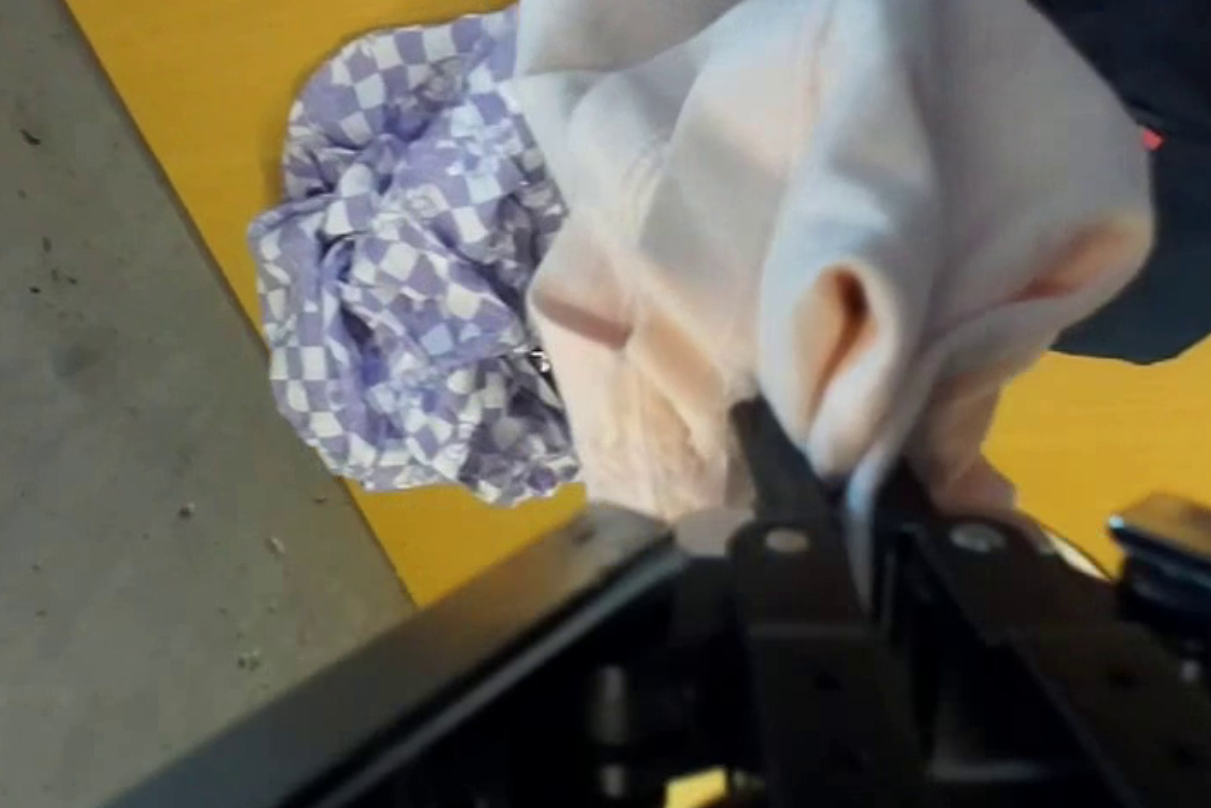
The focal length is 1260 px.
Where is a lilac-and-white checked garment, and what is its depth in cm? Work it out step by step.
Pixel: (403, 235)
Edges: (377, 32), (444, 482)
Size in the image = sqrt((444 - 377)^2 + (482 - 32)^2) = 455 px
Physical size: about 20.6 cm
Distance = focal length * physical size / size in the image = 1260 * 20.6 / 455 = 57.0 cm
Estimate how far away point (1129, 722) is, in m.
0.09
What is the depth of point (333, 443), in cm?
57.8
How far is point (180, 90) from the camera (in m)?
0.63
